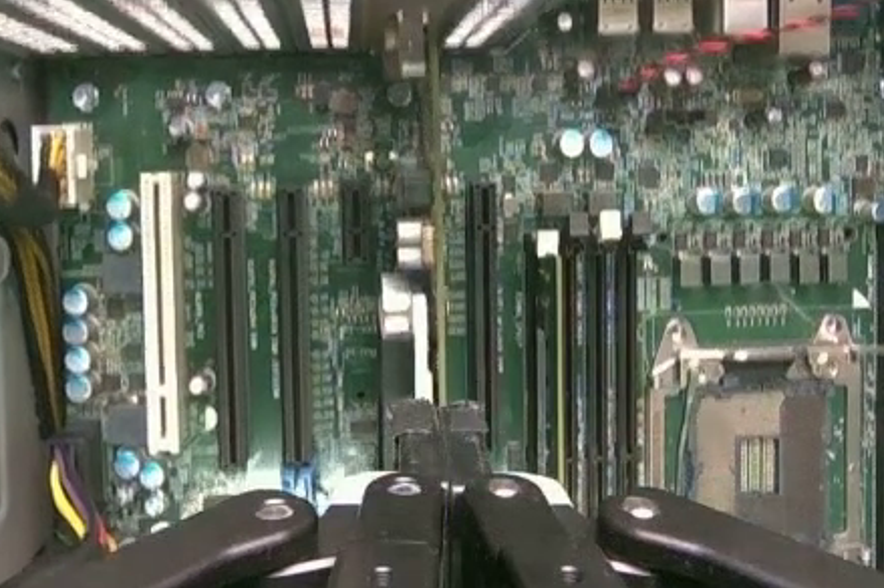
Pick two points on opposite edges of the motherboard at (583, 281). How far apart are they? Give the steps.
Real span ≈ 27.1 cm
Edges: (64, 294), (878, 275)
Apparent span = √((878 - 64)² + (294 - 275)²) = 814 px
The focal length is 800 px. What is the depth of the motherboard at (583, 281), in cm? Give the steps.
Depth = focal length × real span / apparent span = 800 × 27.1 / 814 = 26.6 cm
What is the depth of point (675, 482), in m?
0.268
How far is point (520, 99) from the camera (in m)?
0.262
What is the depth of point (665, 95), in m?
0.264
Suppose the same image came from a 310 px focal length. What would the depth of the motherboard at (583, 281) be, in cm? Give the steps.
Depth = focal length × real span / apparent span = 310 × 27.1 / 814 = 10.3 cm
